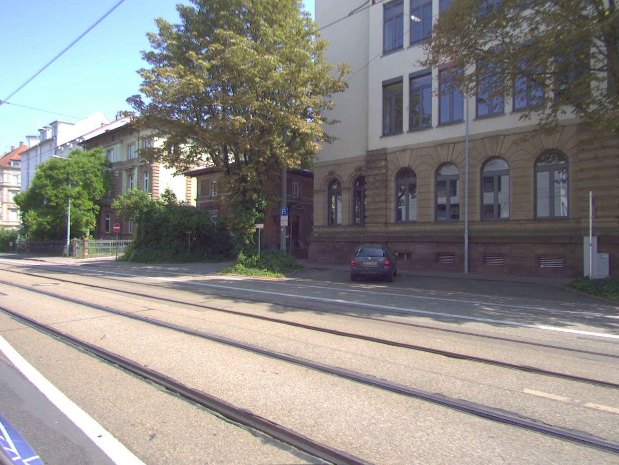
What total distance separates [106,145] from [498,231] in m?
41.3

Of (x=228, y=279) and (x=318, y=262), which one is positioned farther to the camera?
(x=318, y=262)

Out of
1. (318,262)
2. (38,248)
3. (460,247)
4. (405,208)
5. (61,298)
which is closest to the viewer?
(61,298)

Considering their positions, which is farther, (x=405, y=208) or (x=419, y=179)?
(x=405, y=208)

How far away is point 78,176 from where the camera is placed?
35.3 m

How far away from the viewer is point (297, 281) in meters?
15.2

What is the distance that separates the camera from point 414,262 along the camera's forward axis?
19972mm

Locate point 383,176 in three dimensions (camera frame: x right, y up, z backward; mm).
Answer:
(4086, 2993, -21256)

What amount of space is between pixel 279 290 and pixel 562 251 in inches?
480

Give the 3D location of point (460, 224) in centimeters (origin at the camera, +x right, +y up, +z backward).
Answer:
(734, 35, -1876)

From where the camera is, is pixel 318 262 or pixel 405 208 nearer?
pixel 405 208

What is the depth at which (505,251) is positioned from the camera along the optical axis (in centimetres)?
1733

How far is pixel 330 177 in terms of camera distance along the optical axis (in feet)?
81.4

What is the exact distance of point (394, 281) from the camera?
15182mm

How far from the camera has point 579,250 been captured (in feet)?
51.0

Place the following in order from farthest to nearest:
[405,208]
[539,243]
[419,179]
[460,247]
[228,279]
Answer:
[405,208] > [419,179] > [460,247] > [539,243] > [228,279]

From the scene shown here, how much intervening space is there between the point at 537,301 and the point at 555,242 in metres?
7.52

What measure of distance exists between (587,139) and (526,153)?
7.24 ft

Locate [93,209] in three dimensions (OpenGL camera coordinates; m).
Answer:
(-23.16, 2.38, -41.19)

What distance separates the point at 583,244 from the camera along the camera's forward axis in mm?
15532

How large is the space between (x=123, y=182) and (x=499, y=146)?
121ft

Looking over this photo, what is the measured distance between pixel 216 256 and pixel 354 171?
11040mm

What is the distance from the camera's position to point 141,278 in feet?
49.1
